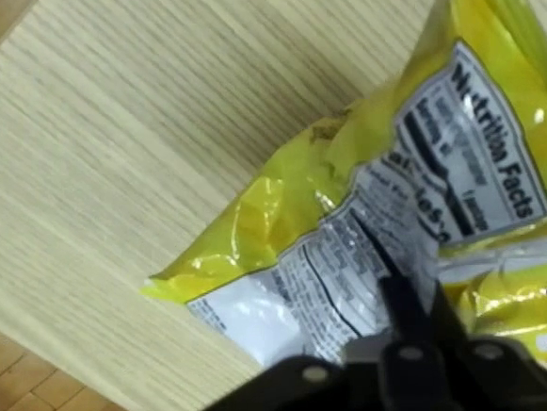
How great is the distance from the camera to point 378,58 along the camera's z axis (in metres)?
0.256

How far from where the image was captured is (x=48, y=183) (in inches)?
10.53

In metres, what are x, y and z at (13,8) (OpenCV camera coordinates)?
(-0.339, -0.256, 0.930)

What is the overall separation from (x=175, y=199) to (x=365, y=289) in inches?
5.06

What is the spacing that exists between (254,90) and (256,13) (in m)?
0.028

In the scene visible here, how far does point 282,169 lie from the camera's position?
0.179 metres

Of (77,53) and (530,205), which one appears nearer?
(530,205)

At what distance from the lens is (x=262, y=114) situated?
263 mm

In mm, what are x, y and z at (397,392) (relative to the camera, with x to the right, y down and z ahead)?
(20, 30, 109)

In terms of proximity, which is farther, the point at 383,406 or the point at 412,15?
the point at 412,15

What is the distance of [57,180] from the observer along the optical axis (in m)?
0.267

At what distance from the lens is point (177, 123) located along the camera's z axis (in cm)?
26.2

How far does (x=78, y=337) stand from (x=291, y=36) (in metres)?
0.156

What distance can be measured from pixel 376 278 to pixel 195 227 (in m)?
0.131

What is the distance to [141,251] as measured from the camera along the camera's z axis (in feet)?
0.928

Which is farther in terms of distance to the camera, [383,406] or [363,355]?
[363,355]

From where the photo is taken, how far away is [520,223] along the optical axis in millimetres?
147

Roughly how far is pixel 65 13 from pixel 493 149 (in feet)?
0.535

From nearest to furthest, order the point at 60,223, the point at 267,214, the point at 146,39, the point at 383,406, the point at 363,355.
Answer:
the point at 383,406 < the point at 363,355 < the point at 267,214 < the point at 146,39 < the point at 60,223

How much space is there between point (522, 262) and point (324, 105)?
5.03 inches

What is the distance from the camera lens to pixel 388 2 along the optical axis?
246 mm

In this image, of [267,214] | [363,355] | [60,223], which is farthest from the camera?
[60,223]

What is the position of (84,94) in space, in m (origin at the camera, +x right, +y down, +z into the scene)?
(-0.068, -0.040, 0.254)
